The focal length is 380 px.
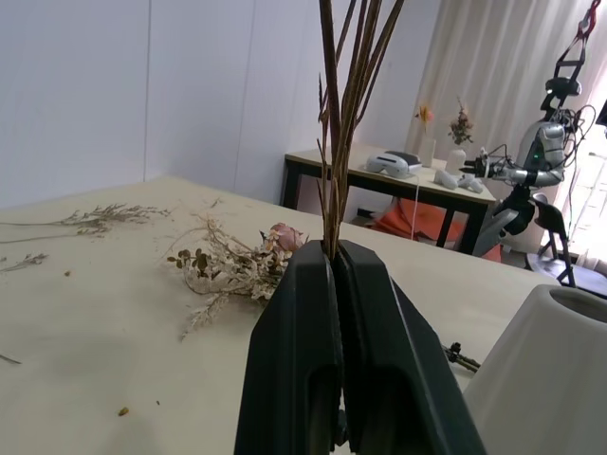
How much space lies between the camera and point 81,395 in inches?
10.60

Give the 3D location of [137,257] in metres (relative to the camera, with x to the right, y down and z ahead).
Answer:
(-0.216, 0.039, 0.497)

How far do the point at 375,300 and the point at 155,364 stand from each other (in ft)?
0.968

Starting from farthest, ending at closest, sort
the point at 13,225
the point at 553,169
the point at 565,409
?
1. the point at 553,169
2. the point at 13,225
3. the point at 565,409

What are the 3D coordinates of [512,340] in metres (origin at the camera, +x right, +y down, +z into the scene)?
(0.103, 0.055, 0.179)

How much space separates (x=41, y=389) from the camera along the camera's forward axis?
269mm

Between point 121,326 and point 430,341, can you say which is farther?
point 121,326

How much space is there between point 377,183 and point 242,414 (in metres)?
1.333

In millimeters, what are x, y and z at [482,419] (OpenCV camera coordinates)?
(90, 95, 183)

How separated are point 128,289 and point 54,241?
0.174 m

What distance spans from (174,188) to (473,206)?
0.941m

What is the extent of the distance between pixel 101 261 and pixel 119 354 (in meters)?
0.193

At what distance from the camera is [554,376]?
6.40 inches

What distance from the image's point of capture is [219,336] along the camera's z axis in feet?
1.179

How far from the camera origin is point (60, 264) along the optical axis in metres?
0.447

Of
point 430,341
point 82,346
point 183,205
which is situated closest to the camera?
point 430,341

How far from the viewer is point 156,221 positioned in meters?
0.637

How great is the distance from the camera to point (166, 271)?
1.541ft

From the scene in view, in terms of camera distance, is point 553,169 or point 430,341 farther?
point 553,169

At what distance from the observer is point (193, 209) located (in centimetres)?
73.7

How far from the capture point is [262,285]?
0.386 metres

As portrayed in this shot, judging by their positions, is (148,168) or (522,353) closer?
(522,353)

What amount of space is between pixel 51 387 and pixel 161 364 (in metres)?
0.078
